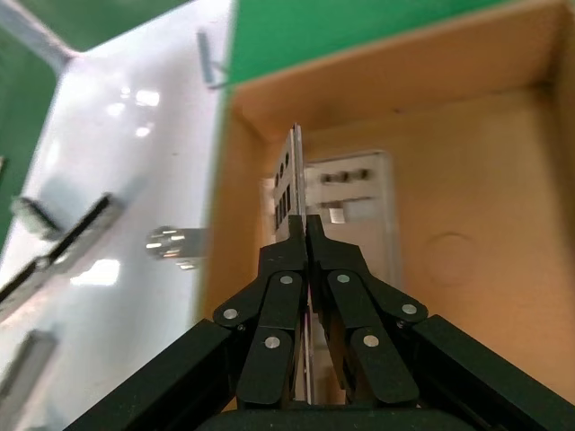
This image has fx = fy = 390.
Question: Compute the depth of the box floor seen at (473, 269) in camera coordinates. In centimetres, please. Round it.
Answer: about 21 centimeters

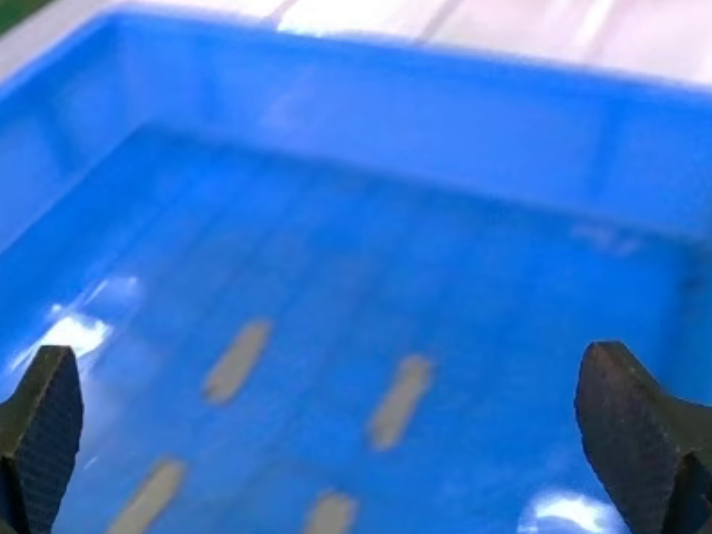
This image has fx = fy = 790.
Question: Compute the depth of the tray floor seen at (427, 263) in camera coordinates. In centimetres, please. Round it.
Answer: about 38 centimeters

